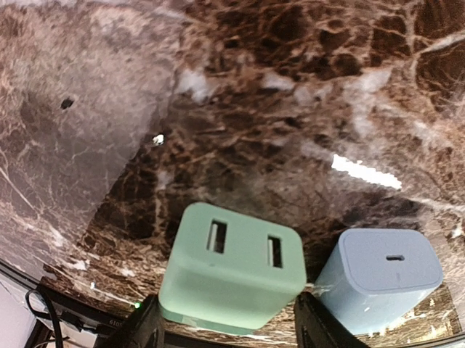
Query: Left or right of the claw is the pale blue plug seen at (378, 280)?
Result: Looks like right.
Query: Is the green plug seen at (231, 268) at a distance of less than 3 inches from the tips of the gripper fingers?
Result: yes
